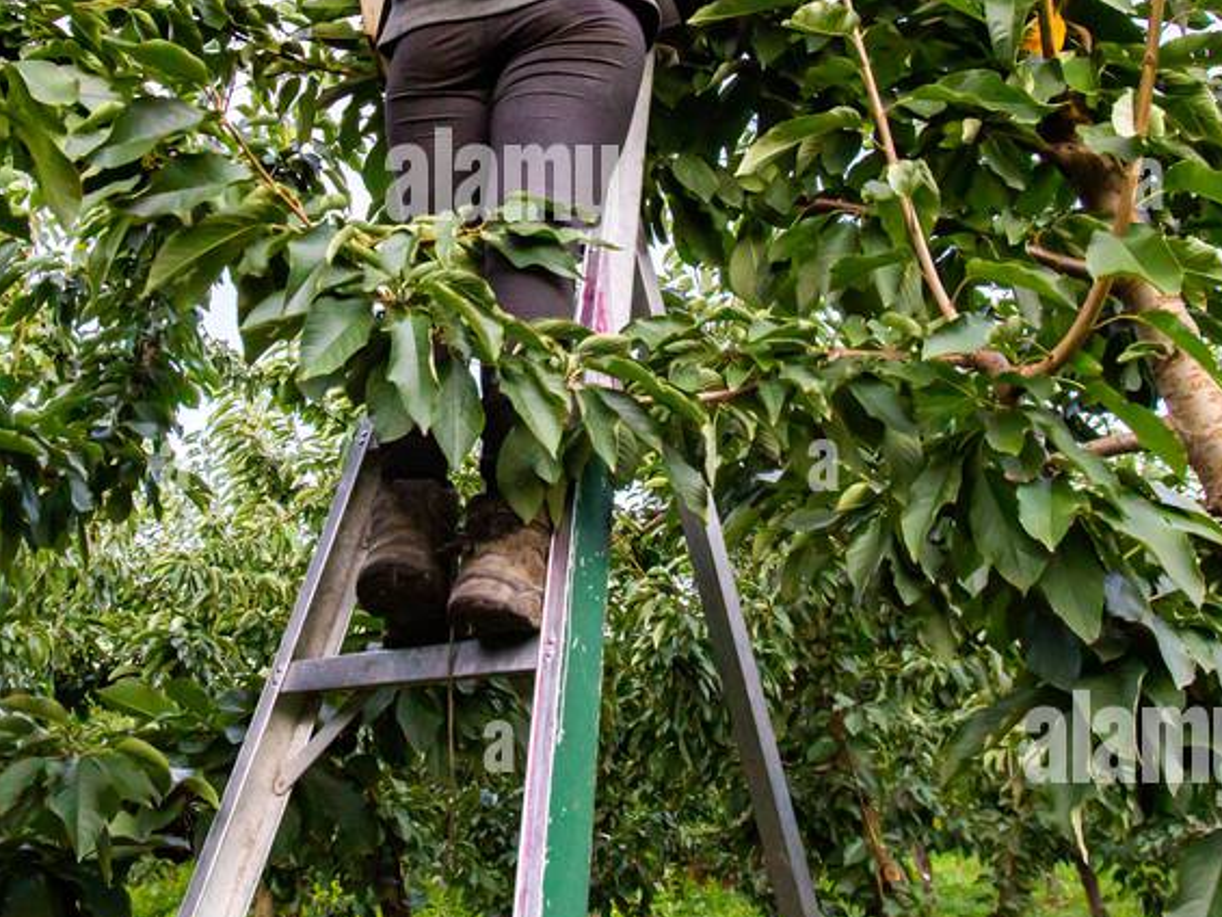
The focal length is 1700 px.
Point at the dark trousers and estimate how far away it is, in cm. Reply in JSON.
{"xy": [509, 145], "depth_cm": 249.4}
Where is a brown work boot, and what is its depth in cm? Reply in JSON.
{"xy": [409, 561], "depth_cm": 241.0}
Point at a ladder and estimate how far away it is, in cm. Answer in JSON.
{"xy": [548, 786], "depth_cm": 210.4}
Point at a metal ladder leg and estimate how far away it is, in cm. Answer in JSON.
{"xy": [569, 738], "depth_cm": 215.3}
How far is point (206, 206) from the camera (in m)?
2.107
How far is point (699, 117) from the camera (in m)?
2.950
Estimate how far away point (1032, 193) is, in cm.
252.2
